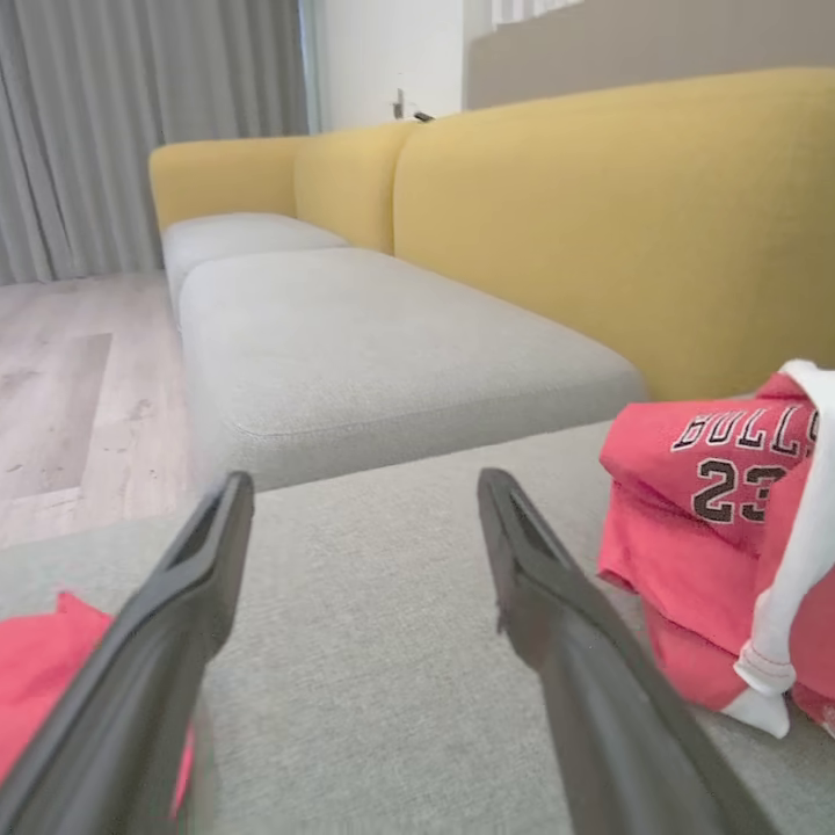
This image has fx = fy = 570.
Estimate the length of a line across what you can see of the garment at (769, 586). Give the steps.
True size ≈ 14.3 cm
Edges: (767, 729), (774, 376)
Size in the image = √((774 - 767)² + (729 - 376)²) = 353 px
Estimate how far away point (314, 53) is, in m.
2.92
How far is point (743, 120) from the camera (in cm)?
63.0
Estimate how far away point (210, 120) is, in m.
3.14
